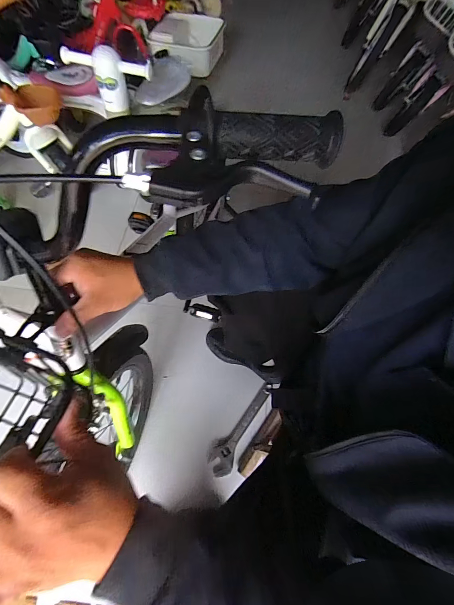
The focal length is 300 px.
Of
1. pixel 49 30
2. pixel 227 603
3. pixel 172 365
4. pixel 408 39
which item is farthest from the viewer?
pixel 408 39

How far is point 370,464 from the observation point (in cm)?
26.7

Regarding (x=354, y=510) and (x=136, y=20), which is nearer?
(x=354, y=510)

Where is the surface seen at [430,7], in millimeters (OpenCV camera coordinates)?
(831, -1201, 1236)

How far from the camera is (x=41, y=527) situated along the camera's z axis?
0.20 meters

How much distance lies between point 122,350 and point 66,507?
15.46 inches

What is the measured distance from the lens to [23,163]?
1361mm

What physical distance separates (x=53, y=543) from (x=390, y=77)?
6.637 feet

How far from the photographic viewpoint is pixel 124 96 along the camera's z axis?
0.99 metres

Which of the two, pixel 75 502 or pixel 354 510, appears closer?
pixel 75 502

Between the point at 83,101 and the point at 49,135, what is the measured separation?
25.6cm

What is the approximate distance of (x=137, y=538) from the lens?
25.2 centimetres

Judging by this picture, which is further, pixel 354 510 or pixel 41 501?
pixel 354 510

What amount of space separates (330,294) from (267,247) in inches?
4.12

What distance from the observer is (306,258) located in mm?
413

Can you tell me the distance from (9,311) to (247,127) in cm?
35.8

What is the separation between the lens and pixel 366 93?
159.7 cm

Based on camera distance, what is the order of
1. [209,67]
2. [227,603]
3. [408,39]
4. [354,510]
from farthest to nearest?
[209,67], [408,39], [354,510], [227,603]

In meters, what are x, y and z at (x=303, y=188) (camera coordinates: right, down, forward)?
(0.049, -0.073, 0.194)

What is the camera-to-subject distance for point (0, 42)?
1147mm

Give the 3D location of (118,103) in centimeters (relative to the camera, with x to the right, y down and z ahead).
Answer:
(-35.9, -65.6, 100.1)

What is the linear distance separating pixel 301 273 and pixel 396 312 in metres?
0.17

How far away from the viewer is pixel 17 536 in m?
0.20
